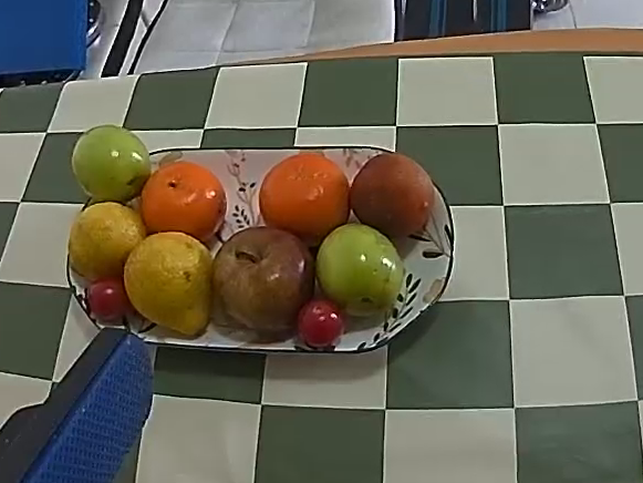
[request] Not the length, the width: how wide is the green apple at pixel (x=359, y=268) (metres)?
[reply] 0.057 m
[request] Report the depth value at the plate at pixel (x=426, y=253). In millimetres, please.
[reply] 455 mm
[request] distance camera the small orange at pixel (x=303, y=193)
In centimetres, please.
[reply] 44.3 cm
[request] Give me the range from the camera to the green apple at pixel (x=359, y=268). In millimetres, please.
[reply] 407 mm
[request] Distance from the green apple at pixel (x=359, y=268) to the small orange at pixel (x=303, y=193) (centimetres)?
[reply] 6.8 cm
